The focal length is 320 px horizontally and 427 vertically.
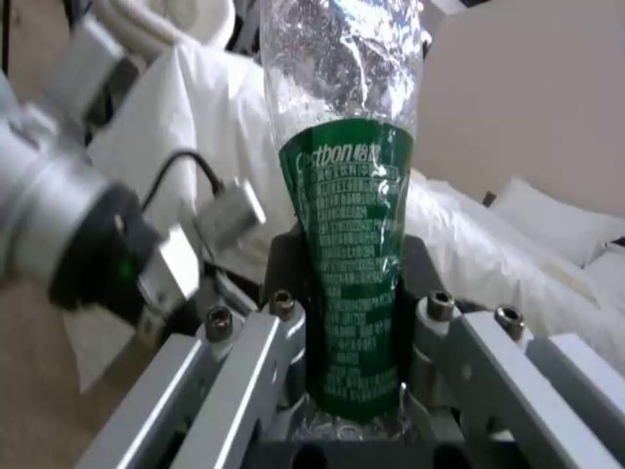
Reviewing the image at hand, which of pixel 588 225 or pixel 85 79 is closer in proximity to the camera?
pixel 85 79

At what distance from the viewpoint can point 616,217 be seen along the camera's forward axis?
1683 mm

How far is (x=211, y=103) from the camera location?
1.524 ft

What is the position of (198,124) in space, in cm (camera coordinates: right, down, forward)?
(-16.4, -12.0, 45.7)

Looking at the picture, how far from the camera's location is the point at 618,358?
30.18 inches

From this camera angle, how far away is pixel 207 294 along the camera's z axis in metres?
0.226

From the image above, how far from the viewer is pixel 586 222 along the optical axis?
5.595ft

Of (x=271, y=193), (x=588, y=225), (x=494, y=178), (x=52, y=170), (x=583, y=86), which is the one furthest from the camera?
(x=494, y=178)

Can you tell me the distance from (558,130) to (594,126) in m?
0.219

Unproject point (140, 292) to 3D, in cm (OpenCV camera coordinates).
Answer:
(-11.8, 2.9, 21.6)

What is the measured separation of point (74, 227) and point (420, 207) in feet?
1.856

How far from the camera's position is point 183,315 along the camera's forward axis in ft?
0.697

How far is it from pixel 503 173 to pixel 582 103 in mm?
598

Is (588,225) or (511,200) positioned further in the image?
(511,200)

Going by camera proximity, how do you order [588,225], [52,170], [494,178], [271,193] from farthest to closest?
[494,178] > [588,225] > [271,193] > [52,170]

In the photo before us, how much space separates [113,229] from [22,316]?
578mm

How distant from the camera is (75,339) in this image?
512 millimetres

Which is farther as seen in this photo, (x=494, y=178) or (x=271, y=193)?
(x=494, y=178)

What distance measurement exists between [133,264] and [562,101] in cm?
277.2

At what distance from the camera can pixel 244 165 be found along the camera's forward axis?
1.554 ft

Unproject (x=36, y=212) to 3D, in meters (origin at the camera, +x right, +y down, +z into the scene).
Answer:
(-0.169, -0.011, 0.192)

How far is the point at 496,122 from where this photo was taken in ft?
8.757

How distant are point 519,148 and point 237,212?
278.1 centimetres
